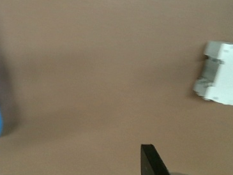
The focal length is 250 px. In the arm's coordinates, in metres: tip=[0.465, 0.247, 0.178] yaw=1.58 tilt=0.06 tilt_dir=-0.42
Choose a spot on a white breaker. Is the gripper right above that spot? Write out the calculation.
White breaker: pixel (230, 72)
Where the gripper would land: (78, 79)
Gap right in the image ≈ 0.193 m
Gap up in the image ≈ 0.016 m
Image right, in the arm's axes = (cos(yaw), sin(yaw)) = (cos(1.58), sin(1.58)) = (-0.009, 1.000)
Image up, in the arm's axes = (-sin(yaw), cos(yaw)) = (-1.000, -0.009)
Move = gap right * image right + gap up * image up = 0.193 * (-0.009, 1.000) + 0.016 * (-1.000, -0.009) = (-0.018, 0.193) m
New position = tip + move = (0.465, 0.247) + (-0.018, 0.193) = (0.447, 0.440) m
Length of the move = sqrt((-0.018)^2 + 0.193^2) = 0.194 m
Lined up (within 0.02 m)? 0.194 >= 0.02, so no
